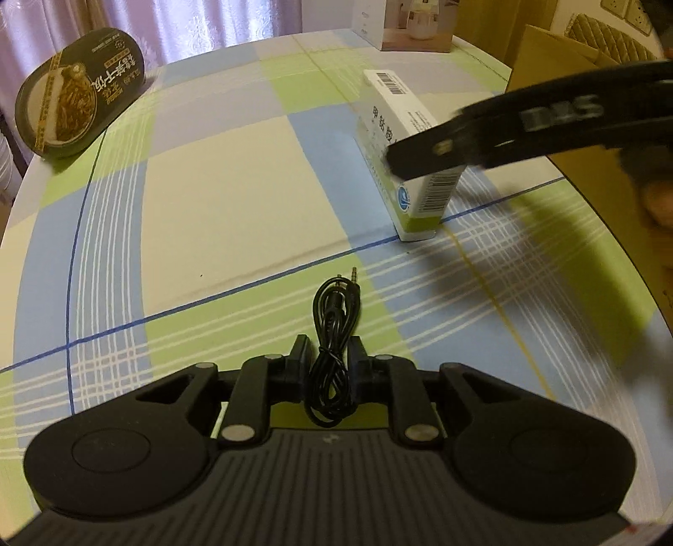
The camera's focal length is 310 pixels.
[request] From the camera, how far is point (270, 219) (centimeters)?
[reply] 22 cm
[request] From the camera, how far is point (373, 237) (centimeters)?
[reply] 21 cm
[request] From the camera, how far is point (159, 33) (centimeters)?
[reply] 83 cm
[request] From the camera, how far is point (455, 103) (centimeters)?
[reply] 32 cm
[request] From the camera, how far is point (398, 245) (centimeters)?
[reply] 21 cm
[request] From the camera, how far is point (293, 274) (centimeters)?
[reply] 20 cm
